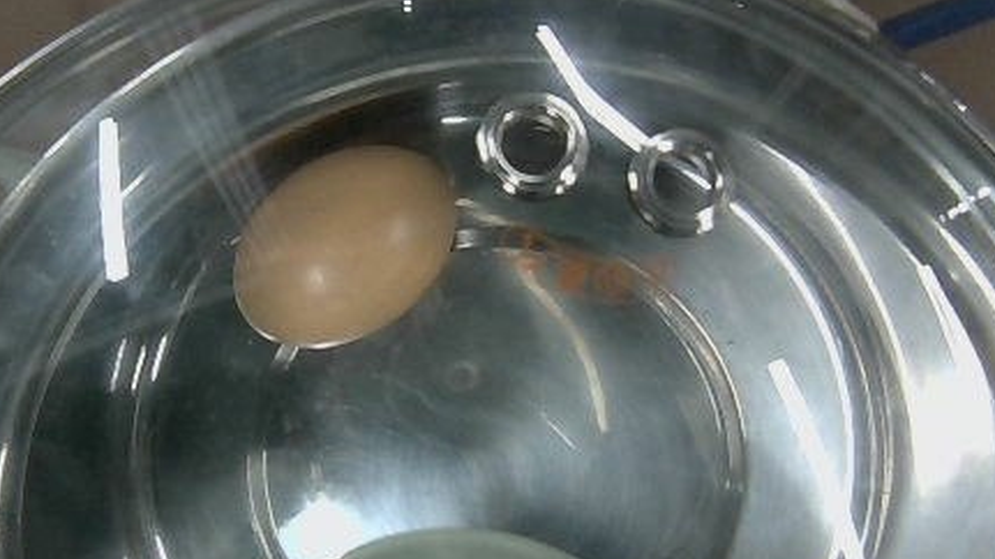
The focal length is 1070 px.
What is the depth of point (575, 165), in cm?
23.9
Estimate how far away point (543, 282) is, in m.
0.269
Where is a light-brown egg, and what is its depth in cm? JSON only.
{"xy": [345, 248], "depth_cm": 25.1}
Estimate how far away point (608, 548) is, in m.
0.289
